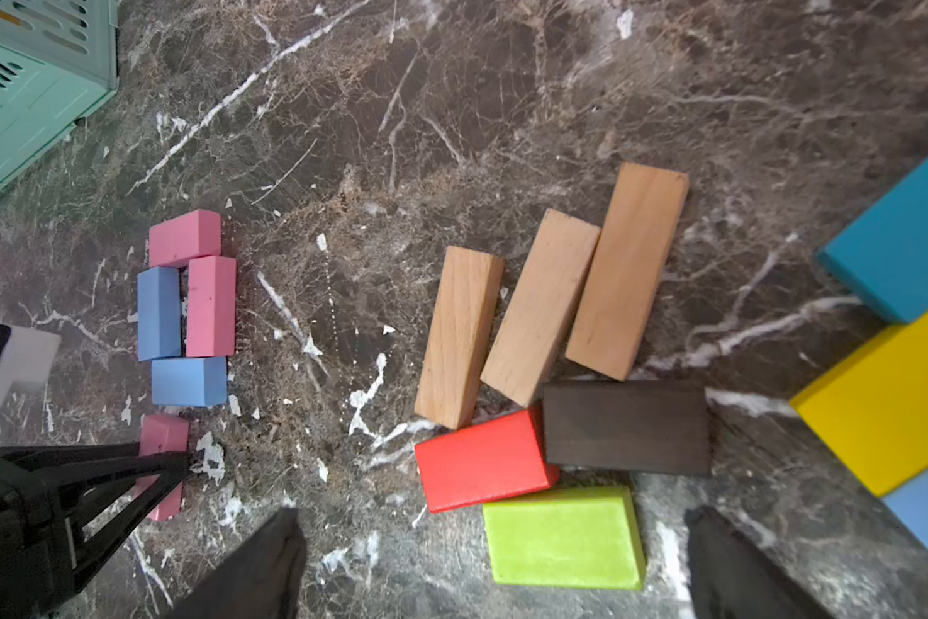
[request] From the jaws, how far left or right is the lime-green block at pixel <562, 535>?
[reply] 2.6 cm right.
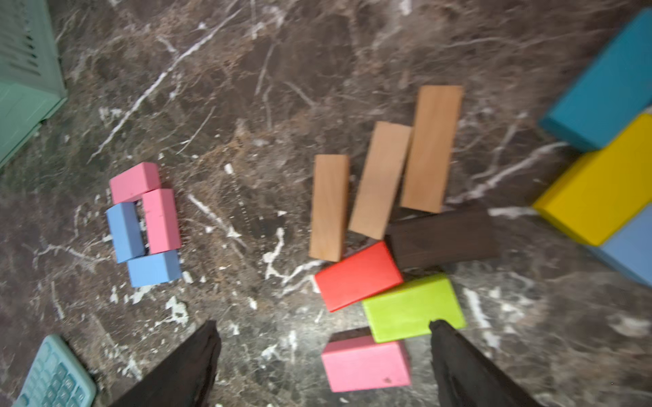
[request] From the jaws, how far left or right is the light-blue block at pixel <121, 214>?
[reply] 22.9 cm left.
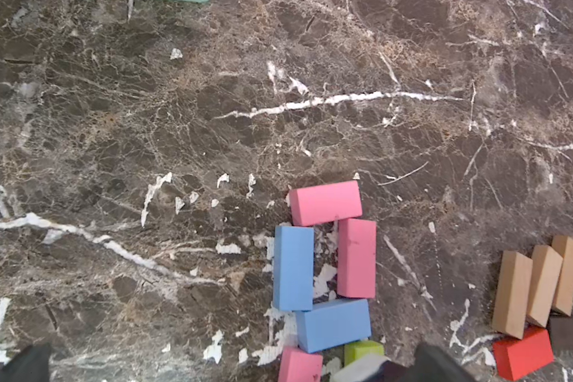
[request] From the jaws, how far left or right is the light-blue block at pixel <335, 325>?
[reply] 8.2 cm right.
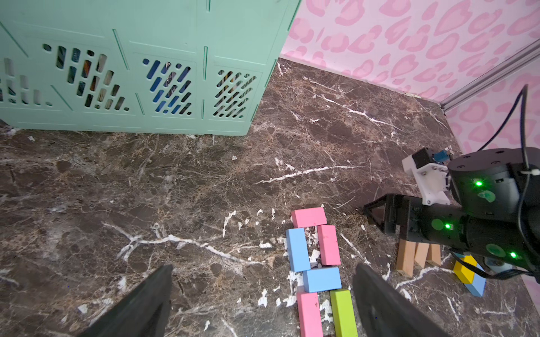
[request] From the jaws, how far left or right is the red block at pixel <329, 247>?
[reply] 11.1 cm right.
